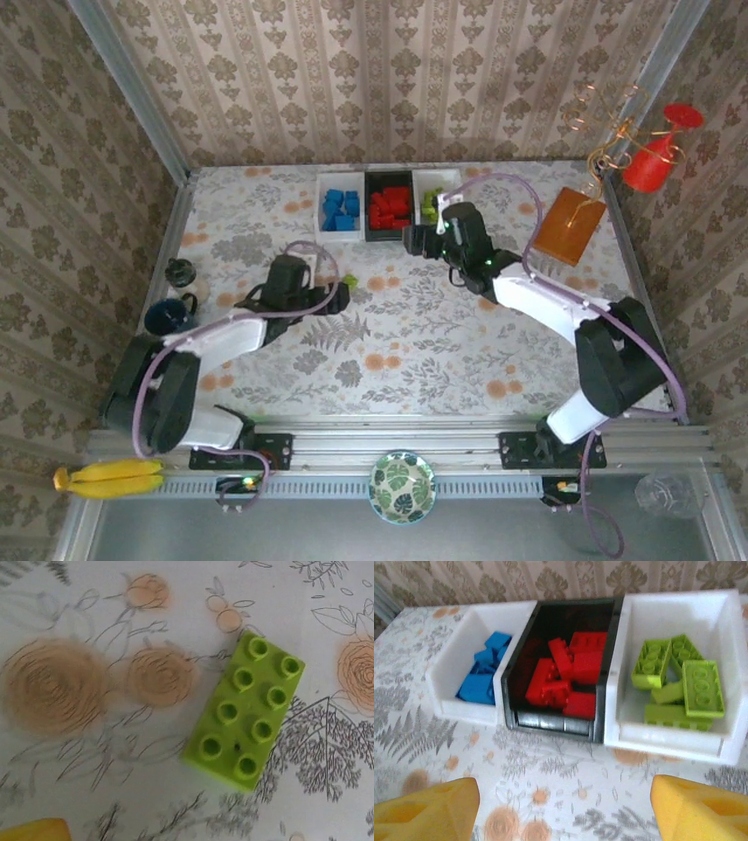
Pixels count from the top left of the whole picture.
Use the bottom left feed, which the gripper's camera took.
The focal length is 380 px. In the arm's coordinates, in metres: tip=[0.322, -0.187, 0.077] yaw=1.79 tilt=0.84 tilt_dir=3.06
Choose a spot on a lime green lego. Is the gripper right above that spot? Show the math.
Lime green lego: pixel (245, 711)
Where the gripper would land: (190, 832)
Error right in the picture ≈ 0.019 m
Error up in the picture ≈ 0.047 m
Picture right, in the arm's axes = (cos(yaw), sin(yaw)) = (cos(1.79), sin(1.79)) = (-0.217, 0.976)
Picture up, in the arm's axes = (-sin(yaw), cos(yaw)) = (-0.976, -0.217)
Move = error right × picture right + error up × picture up = 0.019 × (-0.217, 0.976) + 0.047 × (-0.976, -0.217) = (-0.050, 0.008) m
Goal = tip + move = (0.322, -0.187) + (-0.050, 0.008) = (0.272, -0.179) m
Distance to move = √((-0.050)² + 0.008²) = 0.051 m
Lined up (within 0.02 m)? 0.051 ≥ 0.02, so no
